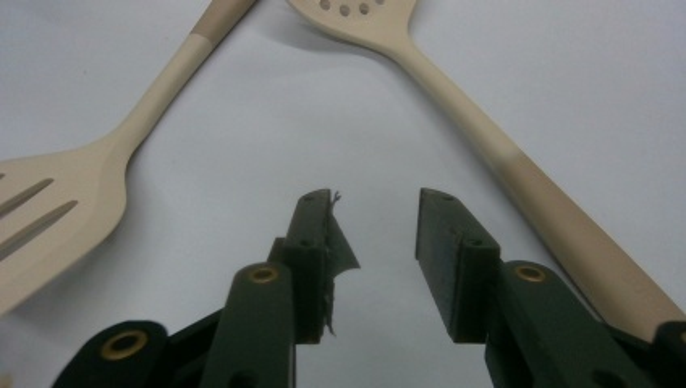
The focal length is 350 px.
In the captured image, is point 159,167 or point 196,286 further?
point 159,167

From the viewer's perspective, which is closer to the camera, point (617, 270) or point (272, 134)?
point (617, 270)

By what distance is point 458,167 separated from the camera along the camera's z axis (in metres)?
0.182

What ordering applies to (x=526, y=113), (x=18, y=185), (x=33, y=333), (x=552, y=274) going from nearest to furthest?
(x=552, y=274) < (x=33, y=333) < (x=18, y=185) < (x=526, y=113)

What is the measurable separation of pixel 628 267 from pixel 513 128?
3.41 inches

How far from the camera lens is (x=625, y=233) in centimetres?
16.7

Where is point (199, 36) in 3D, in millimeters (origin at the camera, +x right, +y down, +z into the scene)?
(-87, -97, 214)

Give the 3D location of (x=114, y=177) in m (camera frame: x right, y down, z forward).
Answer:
(-0.112, -0.008, 0.172)

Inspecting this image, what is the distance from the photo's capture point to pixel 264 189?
0.577 ft

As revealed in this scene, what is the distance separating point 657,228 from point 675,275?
23mm

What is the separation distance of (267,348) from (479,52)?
22.8cm

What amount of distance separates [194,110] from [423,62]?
5.27 inches

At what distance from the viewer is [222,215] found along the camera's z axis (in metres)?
0.169

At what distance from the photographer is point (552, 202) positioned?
0.158 metres

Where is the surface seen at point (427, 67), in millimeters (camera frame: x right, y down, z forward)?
(49, -73, 202)

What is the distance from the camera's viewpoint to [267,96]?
0.204 m

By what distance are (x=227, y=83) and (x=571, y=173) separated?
0.198m

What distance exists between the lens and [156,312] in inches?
5.84

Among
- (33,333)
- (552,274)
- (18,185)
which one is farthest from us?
(18,185)

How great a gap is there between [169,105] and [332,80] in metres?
0.096

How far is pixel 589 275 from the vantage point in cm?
14.7

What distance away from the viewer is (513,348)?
6.5 cm

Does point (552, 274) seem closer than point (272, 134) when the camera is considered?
Yes
